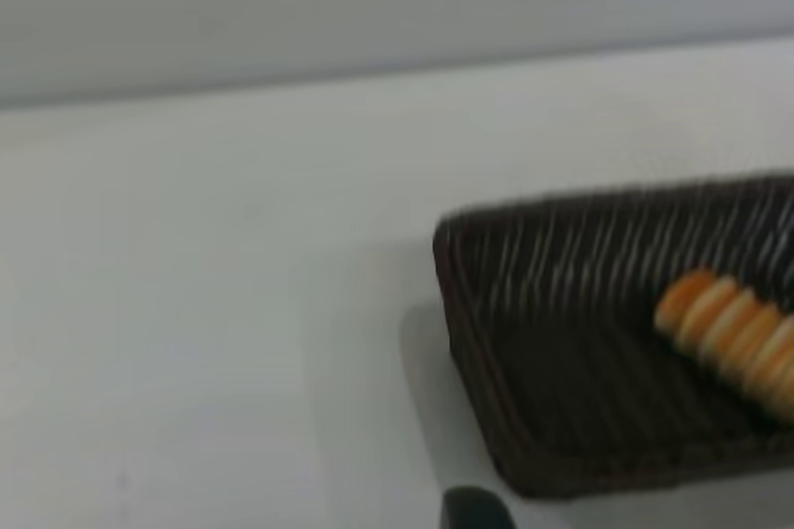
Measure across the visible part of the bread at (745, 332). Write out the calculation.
True span ≈ 5.7 cm
Endpoints: (716, 376), (767, 301)
Apparent span = √((767 - 716)² + (376 - 301)²) = 91 px
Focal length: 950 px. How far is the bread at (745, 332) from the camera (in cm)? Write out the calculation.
Distance from the camera = focal length × true span / apparent span = 950 × 5.7 / 91 = 59.5 cm
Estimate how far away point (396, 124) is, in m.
0.794
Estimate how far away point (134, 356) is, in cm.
64.4
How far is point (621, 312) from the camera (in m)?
0.657
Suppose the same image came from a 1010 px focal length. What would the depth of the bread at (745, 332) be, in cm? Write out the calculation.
Distance from the camera = focal length × true span / apparent span = 1010 × 5.7 / 91 = 63.3 cm
